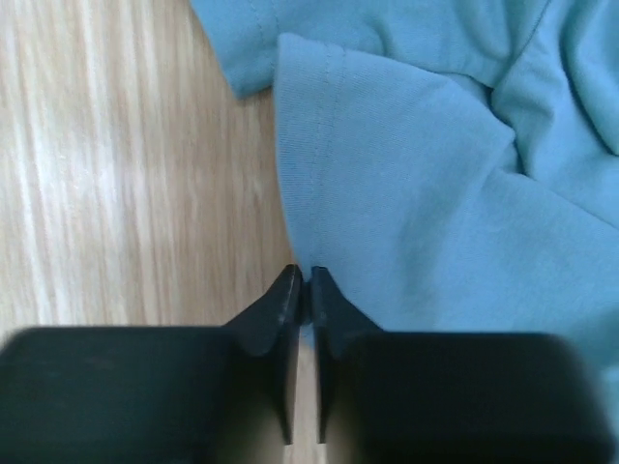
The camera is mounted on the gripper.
Q1. From the camera, how far is point (x=179, y=265)? Give it in mm. Digits only.
A1. 141

Q2. Could you estimate how far point (x=309, y=186) is from the camera? Give it in mm. Digits only.
A2. 137

Q3. Any idea how far point (x=179, y=265) is from point (x=515, y=26)? Give it in mm. Digits only.
A3. 150

